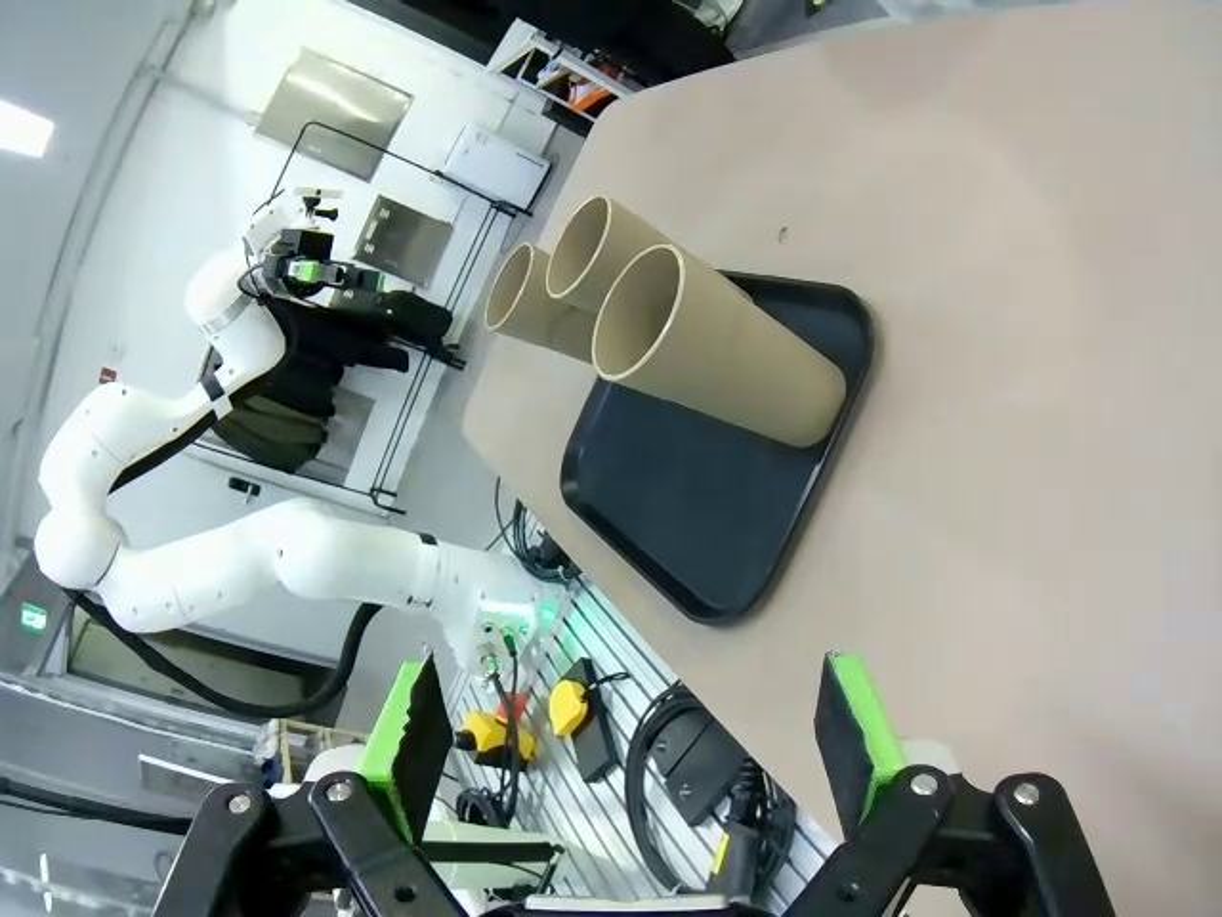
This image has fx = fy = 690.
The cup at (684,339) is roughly 76 mm across.
